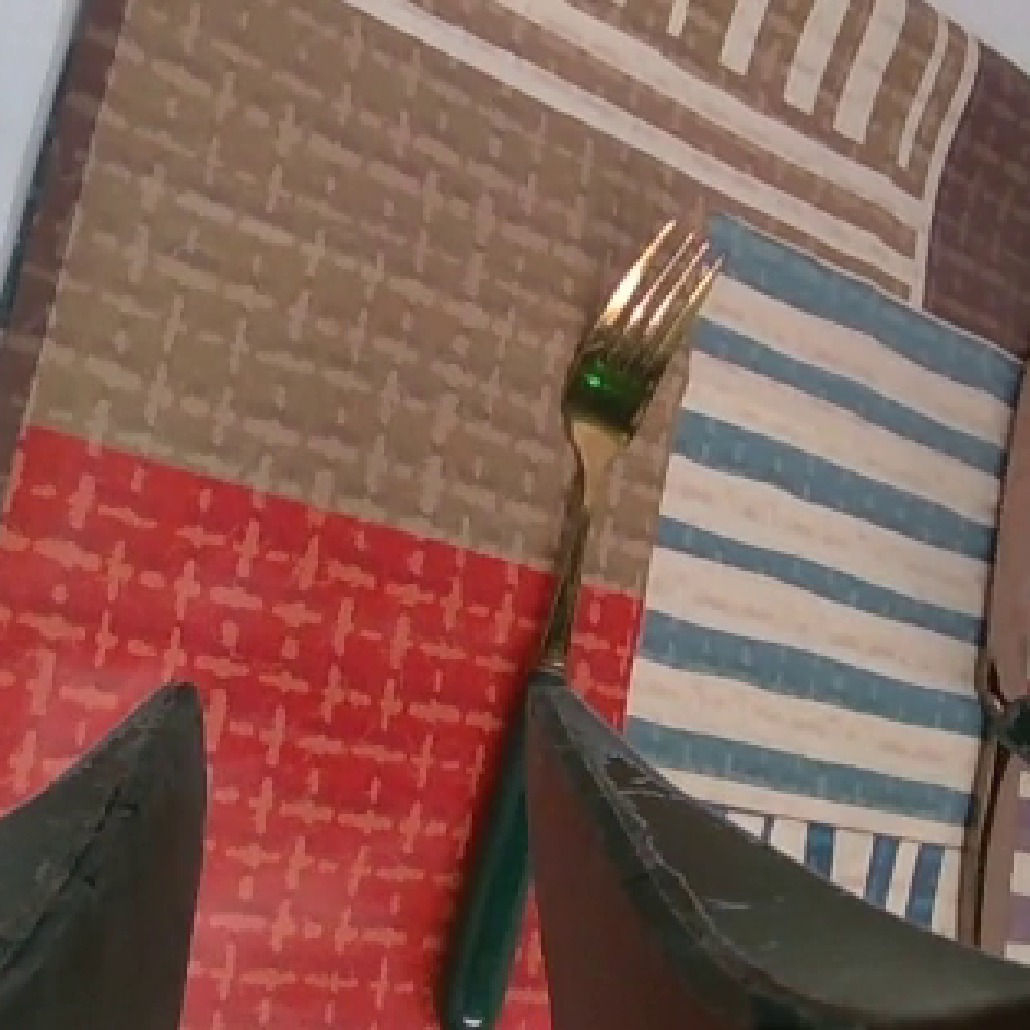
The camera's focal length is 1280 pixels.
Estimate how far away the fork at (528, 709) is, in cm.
30.8
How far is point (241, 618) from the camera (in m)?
0.262
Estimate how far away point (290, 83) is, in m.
0.270
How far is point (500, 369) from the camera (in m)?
0.295
